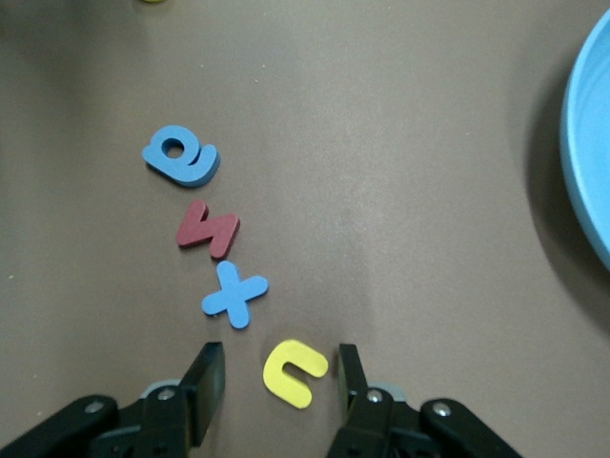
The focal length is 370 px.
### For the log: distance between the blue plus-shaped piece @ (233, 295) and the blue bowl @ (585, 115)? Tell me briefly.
About 18.8 centimetres apart.

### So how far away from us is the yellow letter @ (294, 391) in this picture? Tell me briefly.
15.4 centimetres or so.

